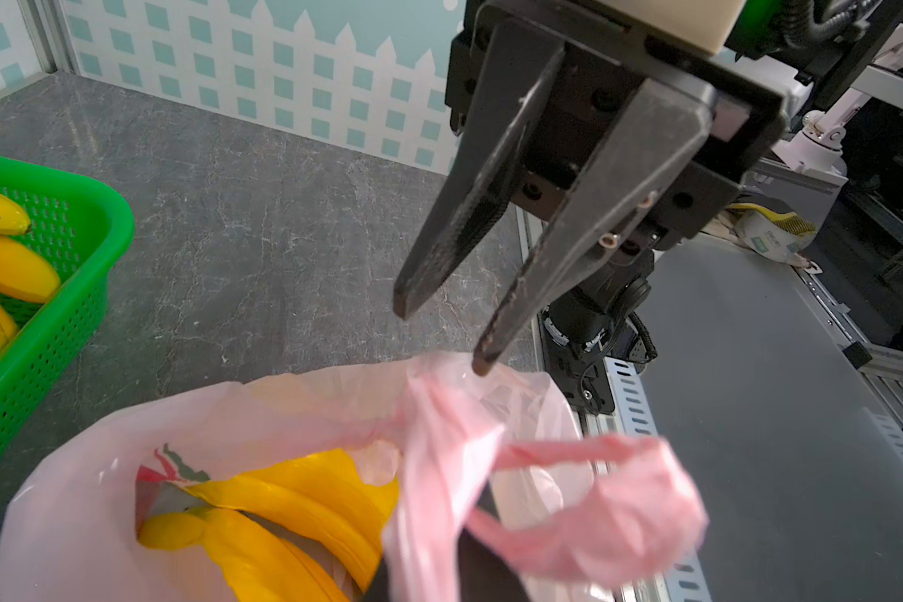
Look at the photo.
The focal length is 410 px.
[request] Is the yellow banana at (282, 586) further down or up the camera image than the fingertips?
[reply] down
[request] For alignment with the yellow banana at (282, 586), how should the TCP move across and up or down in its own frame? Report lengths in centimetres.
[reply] left: 9.0 cm, down: 16.9 cm
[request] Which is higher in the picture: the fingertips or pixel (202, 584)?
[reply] the fingertips
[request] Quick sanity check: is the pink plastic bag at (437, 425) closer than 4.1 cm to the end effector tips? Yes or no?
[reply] yes
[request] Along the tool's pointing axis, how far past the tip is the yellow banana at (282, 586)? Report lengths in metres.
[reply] ~0.061 m
